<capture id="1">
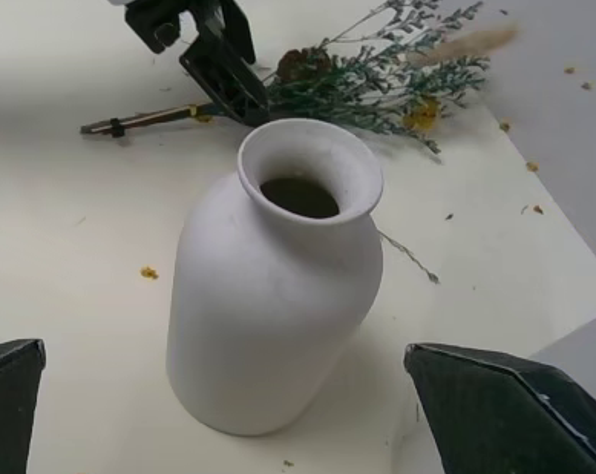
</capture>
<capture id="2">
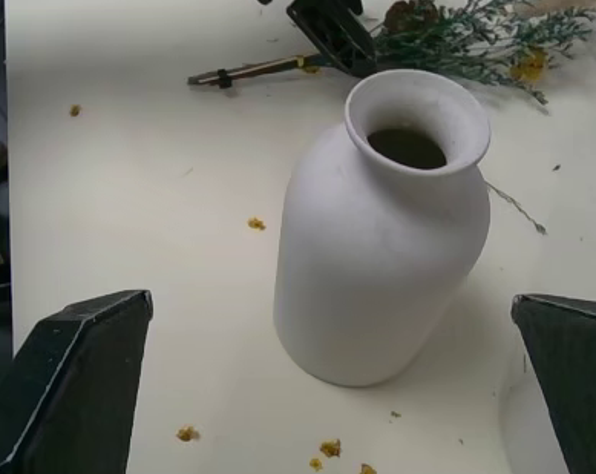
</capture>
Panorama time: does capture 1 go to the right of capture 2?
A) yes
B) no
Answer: A) yes
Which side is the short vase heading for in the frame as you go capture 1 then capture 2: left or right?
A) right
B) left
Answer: A) right
